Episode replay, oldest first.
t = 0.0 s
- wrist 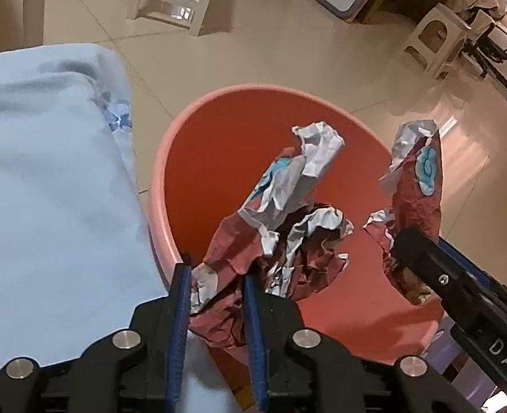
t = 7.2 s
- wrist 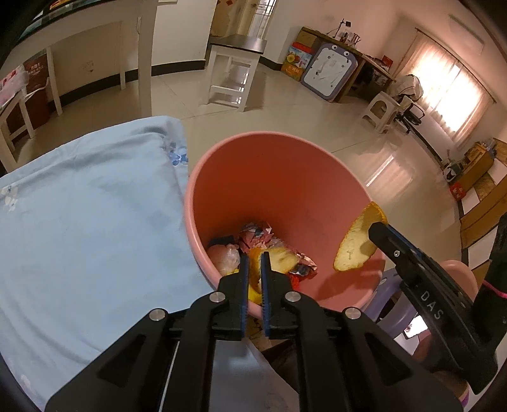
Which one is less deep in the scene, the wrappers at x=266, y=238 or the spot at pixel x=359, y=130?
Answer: The wrappers at x=266, y=238
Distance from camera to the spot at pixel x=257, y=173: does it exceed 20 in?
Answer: No
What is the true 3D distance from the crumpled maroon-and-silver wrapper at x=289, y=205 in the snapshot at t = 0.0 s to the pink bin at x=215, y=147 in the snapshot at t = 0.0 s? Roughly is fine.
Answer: 6 in
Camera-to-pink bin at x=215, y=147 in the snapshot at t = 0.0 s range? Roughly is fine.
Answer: 10 in
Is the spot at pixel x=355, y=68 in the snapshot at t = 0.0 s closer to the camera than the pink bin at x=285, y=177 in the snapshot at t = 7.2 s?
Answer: No
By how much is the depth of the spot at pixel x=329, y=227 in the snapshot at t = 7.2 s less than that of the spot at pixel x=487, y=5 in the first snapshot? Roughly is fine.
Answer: 99 in
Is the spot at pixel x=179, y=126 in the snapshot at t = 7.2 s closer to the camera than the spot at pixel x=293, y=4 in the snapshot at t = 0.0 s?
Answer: Yes
